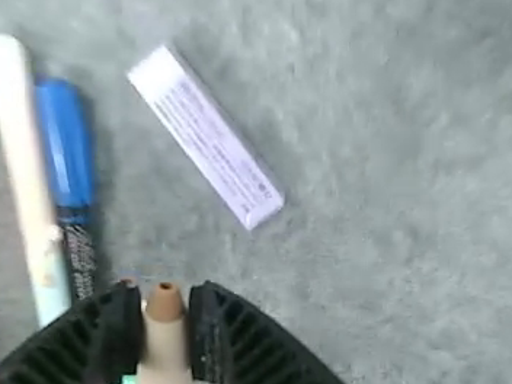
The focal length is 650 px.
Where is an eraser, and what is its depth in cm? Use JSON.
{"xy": [207, 137], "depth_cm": 19.6}
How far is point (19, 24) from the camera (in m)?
0.202
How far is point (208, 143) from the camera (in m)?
0.197
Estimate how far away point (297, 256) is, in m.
0.220
